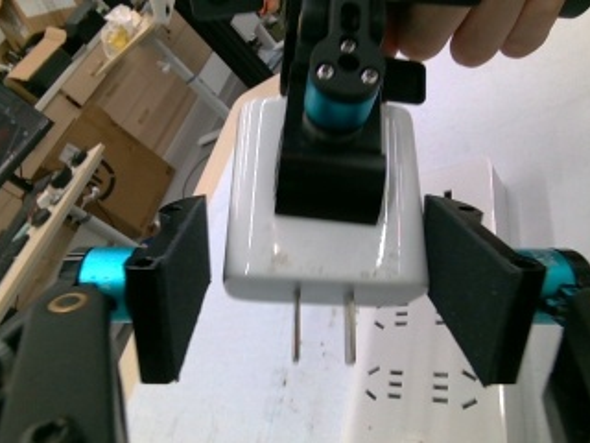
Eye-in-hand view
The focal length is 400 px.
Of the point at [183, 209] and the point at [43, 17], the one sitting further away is the point at [43, 17].
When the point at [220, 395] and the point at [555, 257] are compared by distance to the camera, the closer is the point at [555, 257].
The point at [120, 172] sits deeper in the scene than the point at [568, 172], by 272 cm.
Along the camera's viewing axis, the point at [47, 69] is 270 cm out.
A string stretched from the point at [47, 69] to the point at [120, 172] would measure 84 cm.
